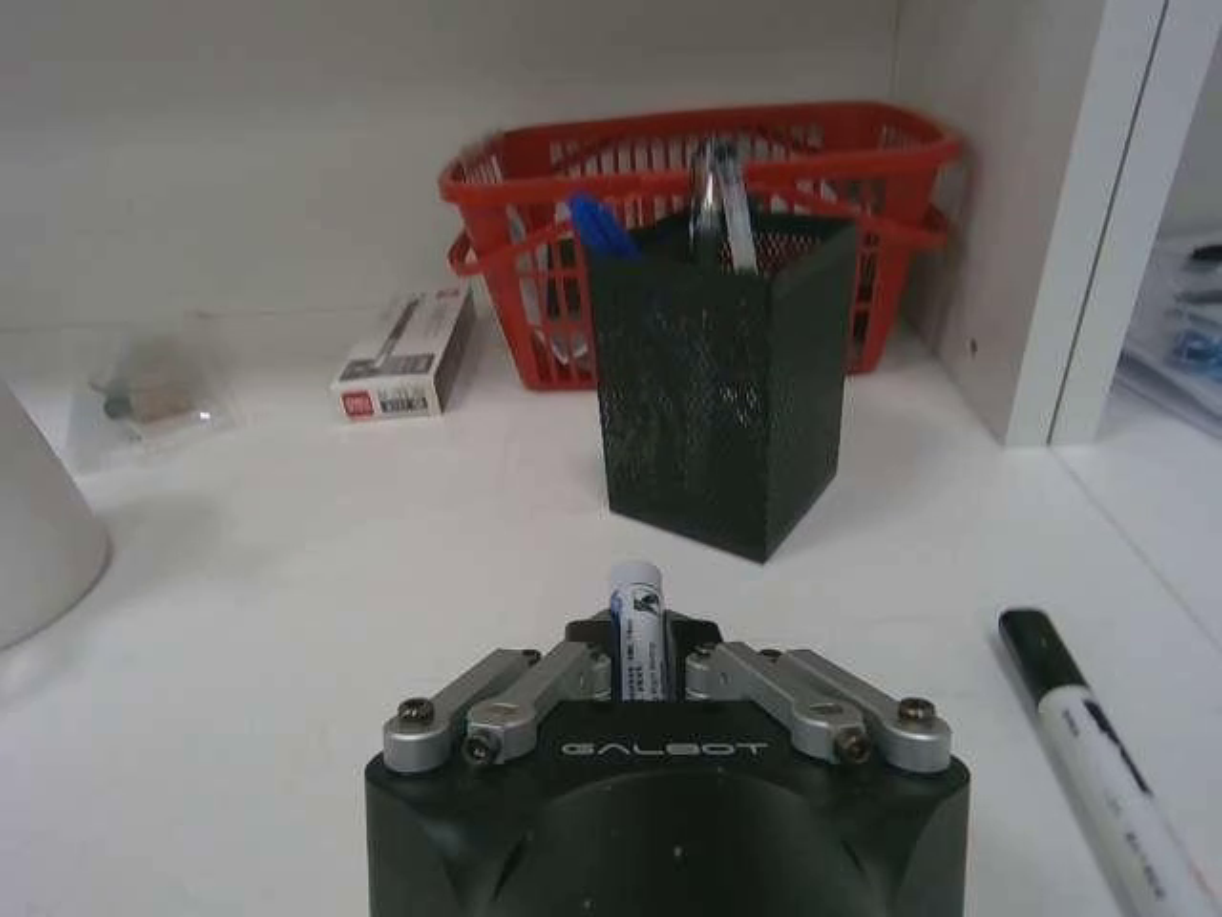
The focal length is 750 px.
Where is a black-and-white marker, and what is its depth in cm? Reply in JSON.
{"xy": [1104, 759], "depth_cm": 18.5}
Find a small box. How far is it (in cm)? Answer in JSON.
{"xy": [405, 352], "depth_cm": 42.4}
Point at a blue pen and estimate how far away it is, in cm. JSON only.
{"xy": [598, 226], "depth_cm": 24.7}
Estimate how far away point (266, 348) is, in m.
0.51
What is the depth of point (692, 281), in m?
0.23
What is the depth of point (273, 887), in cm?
18.9
